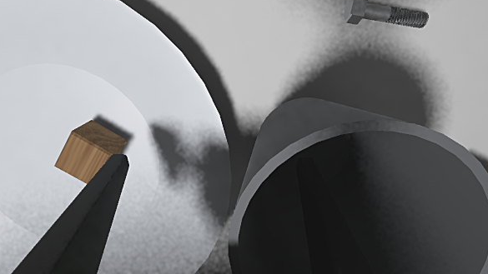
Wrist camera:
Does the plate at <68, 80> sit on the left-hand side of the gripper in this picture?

Yes

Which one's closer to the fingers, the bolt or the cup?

The cup

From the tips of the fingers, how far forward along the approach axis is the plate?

0.044 metres

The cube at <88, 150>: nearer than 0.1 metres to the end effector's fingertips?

Yes

